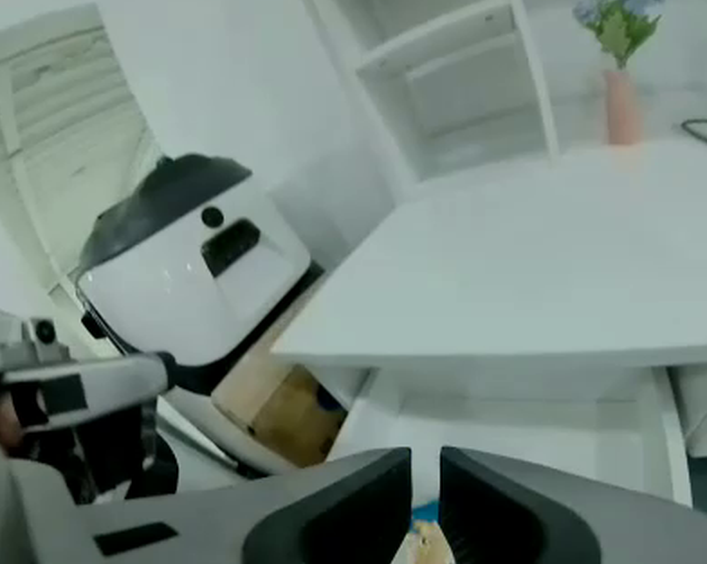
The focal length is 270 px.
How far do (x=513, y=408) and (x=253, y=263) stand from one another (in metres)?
0.633

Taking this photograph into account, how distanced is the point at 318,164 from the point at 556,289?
819 millimetres

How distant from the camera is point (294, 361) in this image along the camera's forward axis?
263mm

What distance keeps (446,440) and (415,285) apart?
0.214m

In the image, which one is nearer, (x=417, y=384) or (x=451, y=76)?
(x=417, y=384)

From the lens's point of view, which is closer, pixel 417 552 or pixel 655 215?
pixel 655 215

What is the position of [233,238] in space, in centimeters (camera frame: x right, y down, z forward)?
(-28.1, -10.2, 64.6)

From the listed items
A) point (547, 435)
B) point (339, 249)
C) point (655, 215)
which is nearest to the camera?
point (655, 215)

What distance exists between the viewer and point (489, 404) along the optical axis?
0.984 feet

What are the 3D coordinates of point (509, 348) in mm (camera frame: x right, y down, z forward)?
(87, 37, 132)

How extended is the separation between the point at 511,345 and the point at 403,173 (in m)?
0.437

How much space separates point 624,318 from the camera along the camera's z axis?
0.101m

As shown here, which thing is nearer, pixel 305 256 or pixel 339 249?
pixel 305 256

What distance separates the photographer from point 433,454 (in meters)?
0.289

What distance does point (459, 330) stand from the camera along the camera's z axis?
0.165 m

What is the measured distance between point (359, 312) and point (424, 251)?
3.99 inches

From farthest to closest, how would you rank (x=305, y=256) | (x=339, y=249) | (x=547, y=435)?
(x=339, y=249) → (x=305, y=256) → (x=547, y=435)

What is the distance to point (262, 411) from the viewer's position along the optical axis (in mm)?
362

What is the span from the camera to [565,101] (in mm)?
403

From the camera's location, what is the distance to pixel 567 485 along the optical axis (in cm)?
4.8

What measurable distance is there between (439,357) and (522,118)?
0.594 metres

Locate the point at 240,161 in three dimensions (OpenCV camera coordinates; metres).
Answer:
(-0.423, -0.440, 0.989)

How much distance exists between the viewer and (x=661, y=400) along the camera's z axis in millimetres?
123
